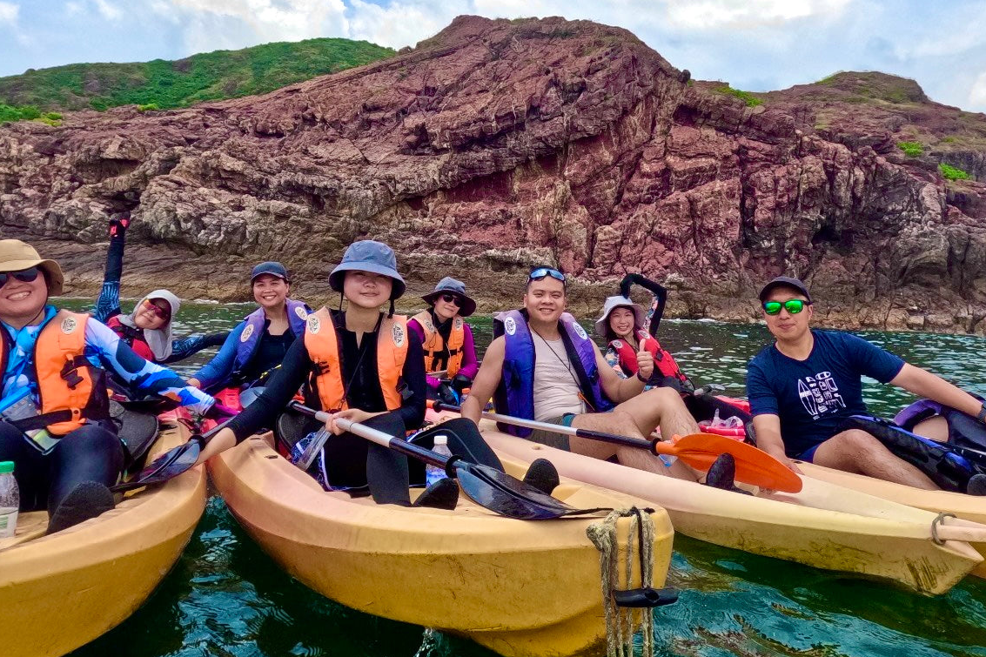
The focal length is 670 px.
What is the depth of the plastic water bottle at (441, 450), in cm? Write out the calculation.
Endpoints: (440, 434), (430, 486)
True span ≈ 29.7 cm
Apparent span = √((440 − 430)² + (486 − 434)²) = 53 px
Depth = focal length × true span ÷ apparent span = 670 × 29.7 ÷ 53 = 375.5 cm
